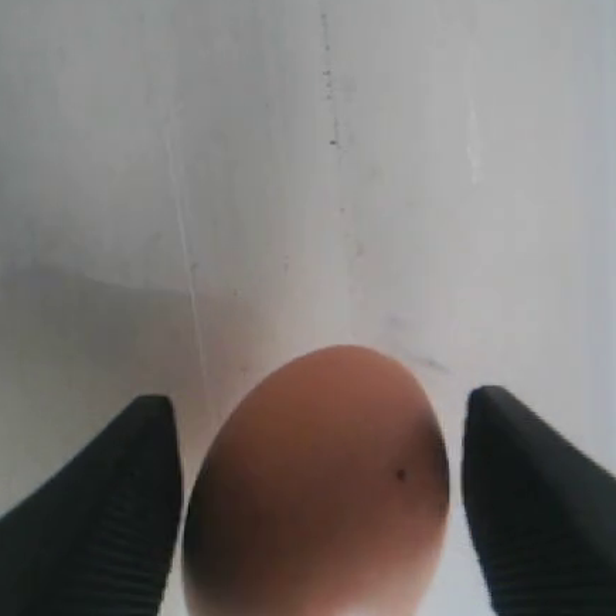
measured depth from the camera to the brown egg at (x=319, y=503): 4 inches.
